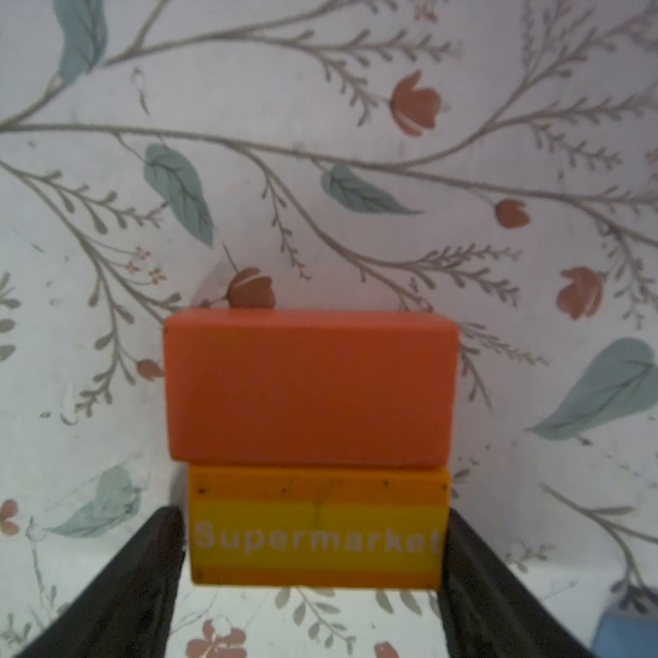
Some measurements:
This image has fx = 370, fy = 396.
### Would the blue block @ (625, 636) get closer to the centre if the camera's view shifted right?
yes

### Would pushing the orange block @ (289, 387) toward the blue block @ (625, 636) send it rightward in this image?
yes

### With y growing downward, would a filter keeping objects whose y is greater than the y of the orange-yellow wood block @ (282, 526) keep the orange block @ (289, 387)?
no

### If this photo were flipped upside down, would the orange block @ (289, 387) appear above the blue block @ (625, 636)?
no

